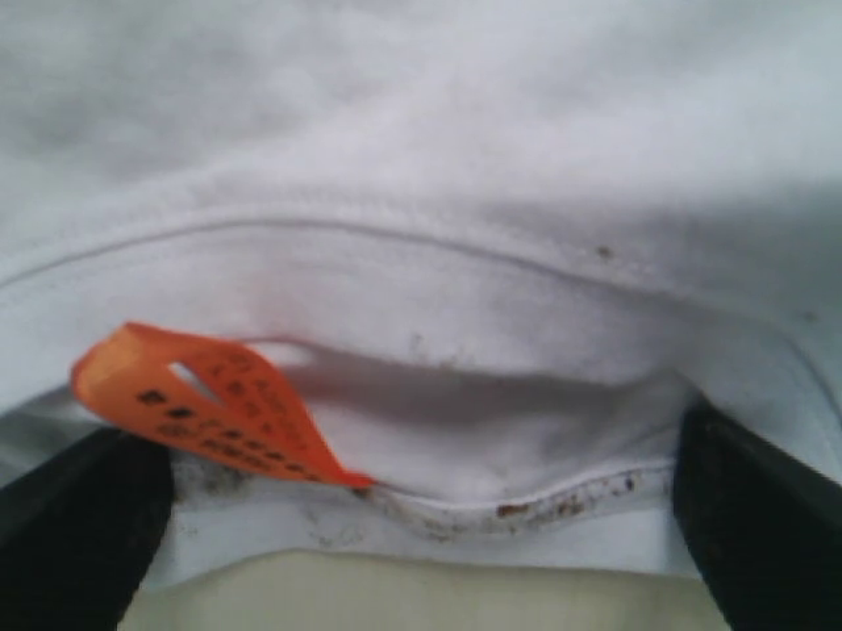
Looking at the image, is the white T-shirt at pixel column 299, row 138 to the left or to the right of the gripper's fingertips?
left
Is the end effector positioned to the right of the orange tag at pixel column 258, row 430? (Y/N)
Y
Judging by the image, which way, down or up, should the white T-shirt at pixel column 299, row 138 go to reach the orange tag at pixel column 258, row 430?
down
